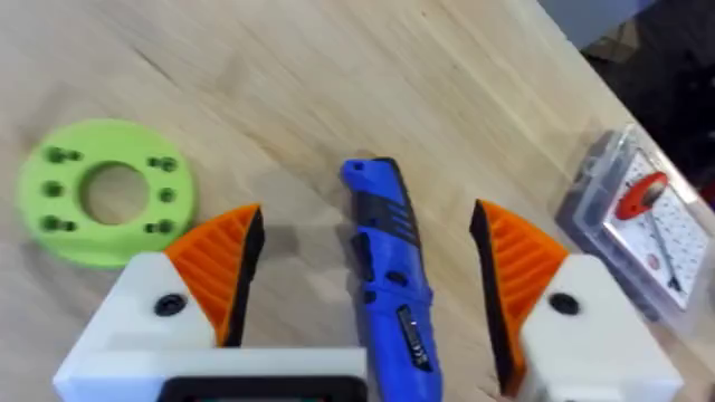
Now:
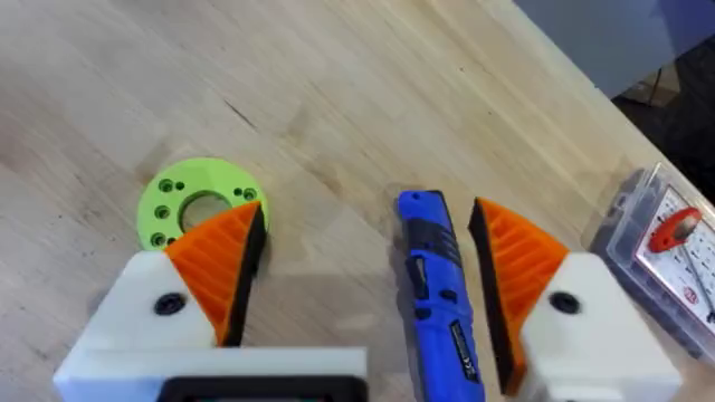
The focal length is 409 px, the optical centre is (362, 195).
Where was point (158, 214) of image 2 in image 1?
[48, 192]
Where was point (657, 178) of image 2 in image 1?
[627, 141]
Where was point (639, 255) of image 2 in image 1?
[606, 223]
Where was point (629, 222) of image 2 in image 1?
[598, 189]
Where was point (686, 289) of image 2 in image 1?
[649, 256]
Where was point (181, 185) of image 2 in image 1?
[77, 155]
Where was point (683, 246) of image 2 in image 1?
[649, 212]
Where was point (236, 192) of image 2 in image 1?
[151, 163]
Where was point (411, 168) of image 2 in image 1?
[366, 130]
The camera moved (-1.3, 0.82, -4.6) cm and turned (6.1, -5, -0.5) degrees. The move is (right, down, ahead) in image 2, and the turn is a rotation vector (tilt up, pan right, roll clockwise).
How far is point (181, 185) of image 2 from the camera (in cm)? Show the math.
Same point in image 1: (77, 155)
Lens distortion: small
Corrected for the turn = (77, 155) rotated by (-6.1, 5, 0.5) degrees = (128, 197)
Parallax in x = 128 - 181 = -53 px
Pixels from centre = 128 - 362 = -234 px
Depth = (focal length * move right - pixels from centre * move ahead) / parallax = (409 * (-1.3) - (-234) * (-4.6)) / (-53) = (-531.7 - 1076.4) / (-53) = -1608.1 / (-53) = 30.3 cm
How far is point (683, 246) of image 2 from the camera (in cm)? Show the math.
Same point in image 1: (649, 212)
Lens distortion: small
Corrected for the turn = (649, 212) rotated by (-6.1, 5, 0.5) degrees = (709, 262)
Parallax in x = 709 - 683 = 26 px
Pixels from centre = 709 - 362 = 347 px
Depth = (focal length * move right - pixels from centre * move ahead) / parallax = (409 * (-1.3) - 347 * (-4.6)) / 26 = (-531.7 - (-1596.2)) / 26 = 1064.5 / 26 = 40.9 cm
